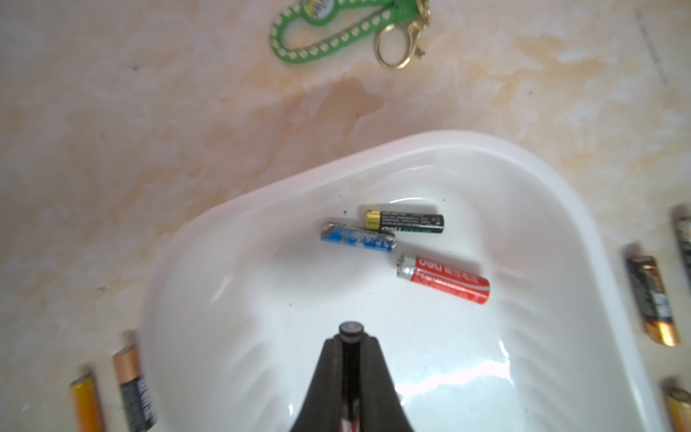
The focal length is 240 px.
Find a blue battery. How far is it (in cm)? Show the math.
Location: (337, 233)
Edge pixels: (322, 230), (395, 244)
Apparent size = sqrt((395 - 322)^2 + (244 - 230)^2) = 74 px
True size ≈ 4.2 cm
Depth = focal length * true size / apparent size = 240 * 4.2 / 74 = 13.6 cm
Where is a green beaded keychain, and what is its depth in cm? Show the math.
Location: (380, 23)
Edge pixels: (269, 34), (420, 34)
Apparent size = 420 - 269 = 151 px
True size ≈ 9.0 cm
Depth = focal length * true size / apparent size = 240 * 9.0 / 151 = 14.3 cm
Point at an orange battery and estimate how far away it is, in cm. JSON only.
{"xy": [82, 389], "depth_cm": 15.9}
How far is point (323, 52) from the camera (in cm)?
14.5
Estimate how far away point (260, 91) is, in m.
0.15
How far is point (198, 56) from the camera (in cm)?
15.6
